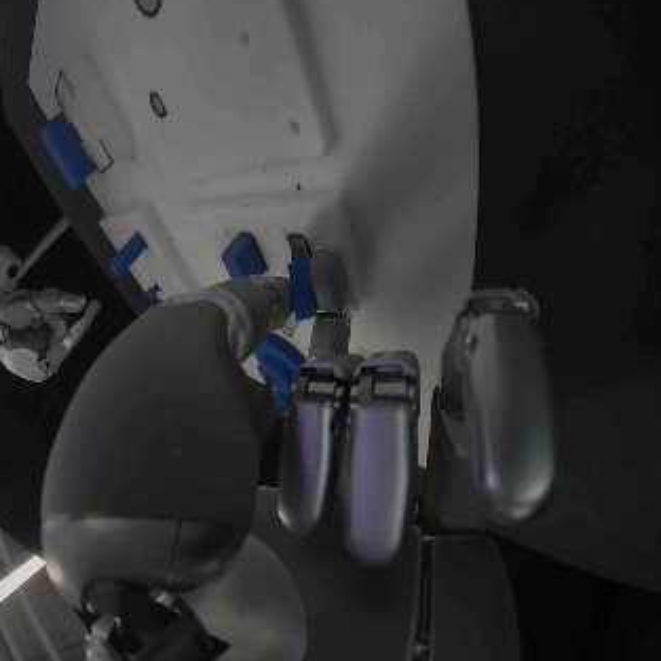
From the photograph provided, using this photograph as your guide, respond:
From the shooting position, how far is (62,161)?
170mm

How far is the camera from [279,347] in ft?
0.741

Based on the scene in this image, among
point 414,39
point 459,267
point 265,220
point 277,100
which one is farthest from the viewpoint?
point 265,220

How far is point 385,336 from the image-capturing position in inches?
6.43

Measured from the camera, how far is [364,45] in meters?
0.074

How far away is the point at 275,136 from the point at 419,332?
101 mm

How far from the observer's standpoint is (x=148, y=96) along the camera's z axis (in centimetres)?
11.1

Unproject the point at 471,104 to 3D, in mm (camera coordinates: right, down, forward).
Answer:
(45, -53, 72)

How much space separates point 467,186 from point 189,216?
16.1 centimetres

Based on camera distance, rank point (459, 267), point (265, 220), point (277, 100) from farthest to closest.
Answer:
point (265, 220) > point (459, 267) > point (277, 100)

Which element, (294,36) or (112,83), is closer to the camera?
(294,36)

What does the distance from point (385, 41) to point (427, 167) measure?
3.6 cm

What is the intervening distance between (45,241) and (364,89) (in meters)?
1.446

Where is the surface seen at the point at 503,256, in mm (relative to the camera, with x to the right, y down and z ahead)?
(65, -21, 98)

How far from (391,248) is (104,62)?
0.195 m

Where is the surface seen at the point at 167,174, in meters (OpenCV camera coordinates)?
(-0.107, -0.086, 0.162)

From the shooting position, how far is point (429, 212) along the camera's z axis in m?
0.103

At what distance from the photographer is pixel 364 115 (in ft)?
0.296

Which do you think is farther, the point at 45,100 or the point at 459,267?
the point at 45,100

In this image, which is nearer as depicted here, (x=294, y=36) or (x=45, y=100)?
(x=294, y=36)

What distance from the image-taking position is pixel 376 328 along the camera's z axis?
163mm

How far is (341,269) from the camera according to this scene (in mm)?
128

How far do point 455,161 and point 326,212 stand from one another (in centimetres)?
5.3
